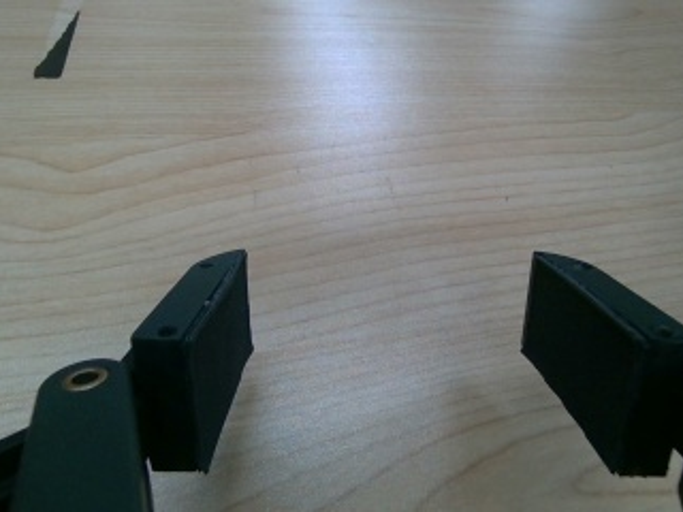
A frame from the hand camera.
- Pixel (x=237, y=282) — depth?
- Roughly 3.6 inches.
- So how far away from us is pixel (x=455, y=340) in this picture?
- Roughly 4.9 inches.
- Let me know the depth of pixel (x=334, y=306).
- Roughly 5.1 inches.
